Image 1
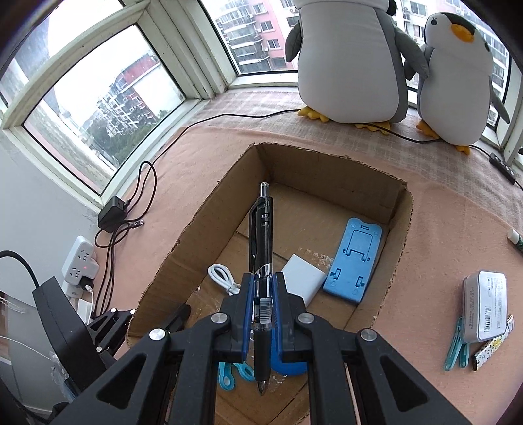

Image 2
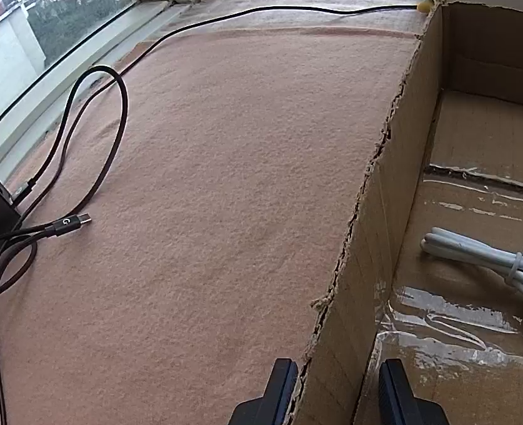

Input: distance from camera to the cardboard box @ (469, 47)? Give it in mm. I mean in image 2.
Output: Maybe 191 mm.
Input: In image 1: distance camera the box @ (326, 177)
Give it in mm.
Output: Maybe 189 mm.
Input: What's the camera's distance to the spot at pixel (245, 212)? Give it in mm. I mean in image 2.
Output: It's about 190 mm away.
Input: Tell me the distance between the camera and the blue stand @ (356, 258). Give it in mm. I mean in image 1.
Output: Somewhere near 170 mm.
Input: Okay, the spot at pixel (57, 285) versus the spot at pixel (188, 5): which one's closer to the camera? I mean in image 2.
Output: The spot at pixel (57, 285) is the nearer one.
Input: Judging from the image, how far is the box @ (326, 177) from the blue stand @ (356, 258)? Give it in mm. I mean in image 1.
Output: About 83 mm, straight-line.
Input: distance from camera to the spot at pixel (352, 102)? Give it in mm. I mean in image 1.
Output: 222 mm.
